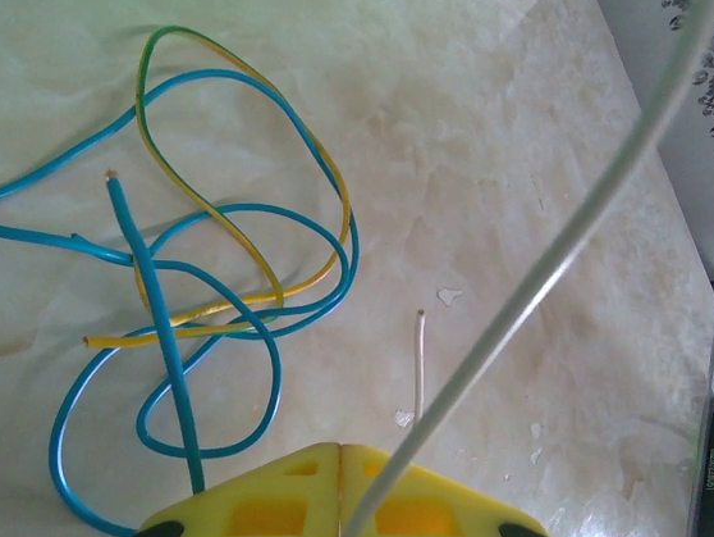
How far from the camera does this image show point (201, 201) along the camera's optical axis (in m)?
0.121

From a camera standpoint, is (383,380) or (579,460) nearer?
(383,380)

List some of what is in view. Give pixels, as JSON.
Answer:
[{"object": "blue cable", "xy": [158, 300]}, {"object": "yellow cable", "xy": [134, 341]}, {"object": "white cable", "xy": [511, 318]}]

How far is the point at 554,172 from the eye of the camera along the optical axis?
295mm

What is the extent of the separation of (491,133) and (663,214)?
0.968 ft

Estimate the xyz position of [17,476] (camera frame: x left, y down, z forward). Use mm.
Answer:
(58, 35, 82)

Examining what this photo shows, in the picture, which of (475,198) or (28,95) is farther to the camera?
(475,198)

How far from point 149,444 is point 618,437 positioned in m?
0.249

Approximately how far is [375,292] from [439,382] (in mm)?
39

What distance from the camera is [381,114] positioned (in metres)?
0.187

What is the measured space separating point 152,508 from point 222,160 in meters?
0.083

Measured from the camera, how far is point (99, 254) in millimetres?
99

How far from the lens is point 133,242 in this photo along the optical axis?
9.9 centimetres

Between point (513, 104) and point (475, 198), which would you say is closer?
point (475, 198)

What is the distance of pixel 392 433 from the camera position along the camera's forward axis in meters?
0.148

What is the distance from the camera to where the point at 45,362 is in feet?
0.293

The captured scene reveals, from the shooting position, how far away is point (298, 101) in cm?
15.7

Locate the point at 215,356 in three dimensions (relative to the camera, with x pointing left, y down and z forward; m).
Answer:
(0.033, 0.020, 0.114)
